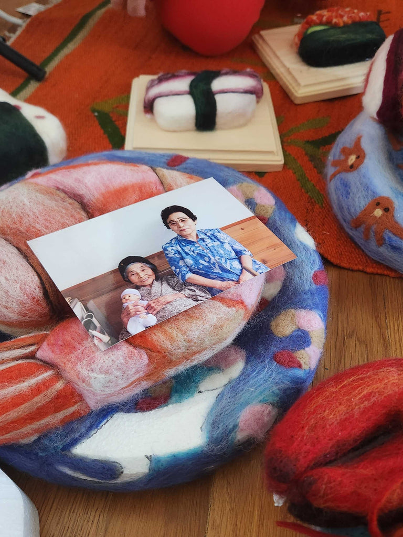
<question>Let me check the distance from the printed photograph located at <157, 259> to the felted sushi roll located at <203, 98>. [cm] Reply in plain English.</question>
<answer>The segment joining the printed photograph located at <157, 259> and the felted sushi roll located at <203, 98> has a length of 27.7 cm.</answer>
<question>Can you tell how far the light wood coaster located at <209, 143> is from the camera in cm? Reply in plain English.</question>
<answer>The estimated depth of the light wood coaster located at <209, 143> from the camera is 67.8 cm.</answer>
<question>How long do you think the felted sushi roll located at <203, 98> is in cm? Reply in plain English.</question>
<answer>Judging from the image, the felted sushi roll located at <203, 98> is about 11.5 cm long.</answer>
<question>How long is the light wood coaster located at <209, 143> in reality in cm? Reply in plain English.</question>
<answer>Taking its longest dimension, the light wood coaster located at <209, 143> measures about 15.2 cm.</answer>
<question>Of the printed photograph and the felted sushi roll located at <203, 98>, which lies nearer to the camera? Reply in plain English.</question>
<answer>Comparing how far the printed photograph and the felted sushi roll located at <203, 98> are from the camera, the nearer is the printed photograph.</answer>
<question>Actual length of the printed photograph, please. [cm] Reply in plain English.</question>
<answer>Measured along its longest side, the printed photograph is about 14.0 cm.</answer>
